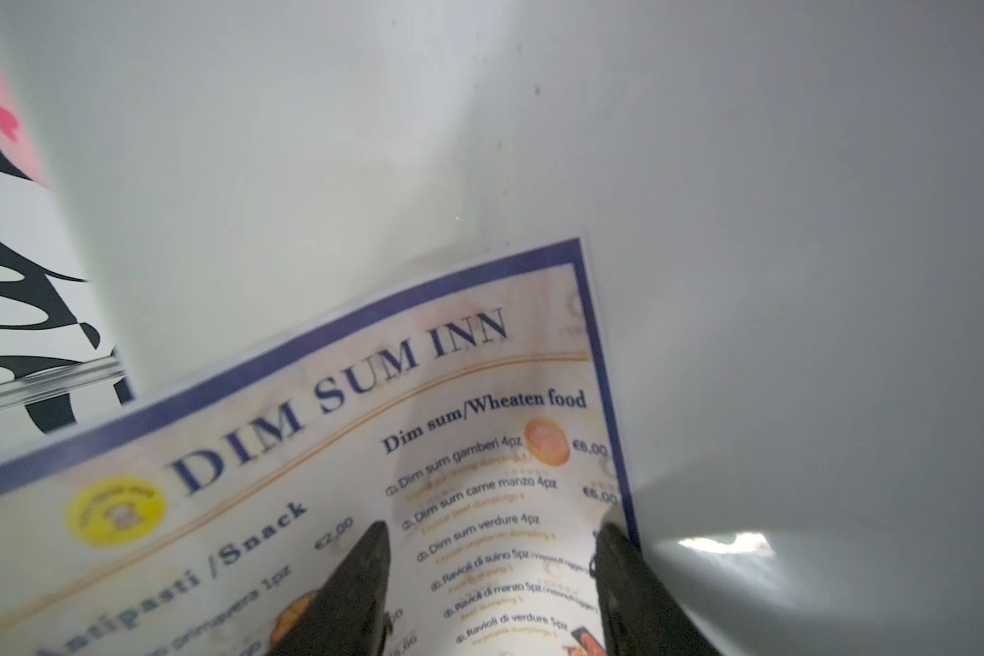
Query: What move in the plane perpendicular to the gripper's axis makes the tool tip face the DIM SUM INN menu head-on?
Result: 2.2 cm to the left, 2.5 cm up
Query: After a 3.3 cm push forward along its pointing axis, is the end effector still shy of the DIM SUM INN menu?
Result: no
